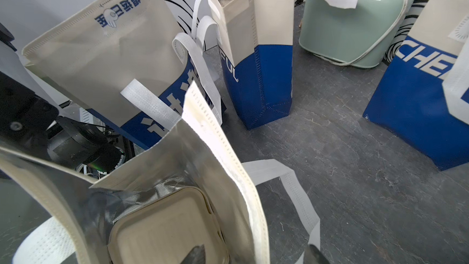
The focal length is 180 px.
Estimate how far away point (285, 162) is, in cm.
41.3
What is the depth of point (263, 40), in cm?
28.8
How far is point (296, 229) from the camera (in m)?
0.352
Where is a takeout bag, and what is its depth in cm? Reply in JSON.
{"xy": [110, 47], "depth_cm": 20.2}
